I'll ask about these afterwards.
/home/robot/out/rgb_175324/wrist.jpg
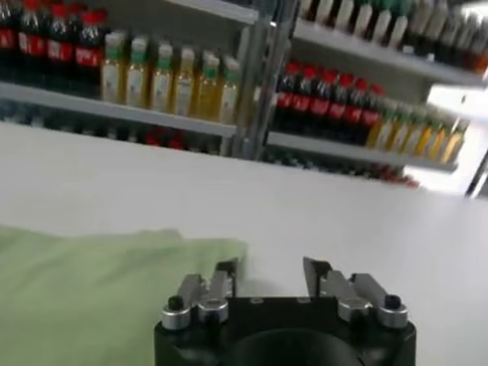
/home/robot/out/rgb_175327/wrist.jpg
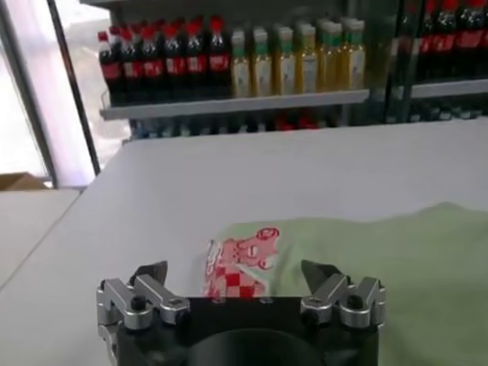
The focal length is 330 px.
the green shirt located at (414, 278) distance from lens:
278 millimeters
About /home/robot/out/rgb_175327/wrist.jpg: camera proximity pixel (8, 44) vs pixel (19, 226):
pixel (19, 226)
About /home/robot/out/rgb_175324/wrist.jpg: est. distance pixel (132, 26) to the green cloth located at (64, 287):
1225 millimeters
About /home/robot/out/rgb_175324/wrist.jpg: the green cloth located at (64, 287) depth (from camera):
248 millimeters
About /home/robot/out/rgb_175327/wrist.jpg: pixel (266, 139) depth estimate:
568 millimeters
